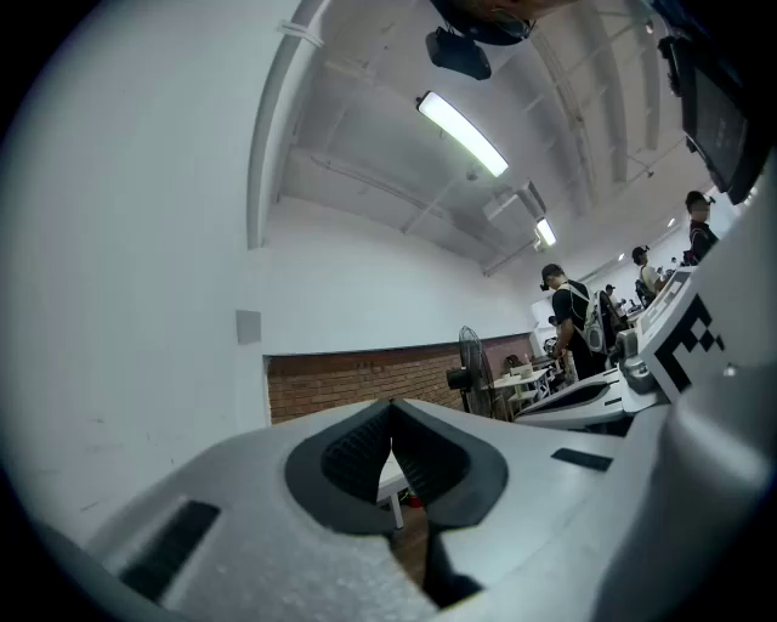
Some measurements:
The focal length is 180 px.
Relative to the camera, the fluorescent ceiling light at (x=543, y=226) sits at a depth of 2.552 m.
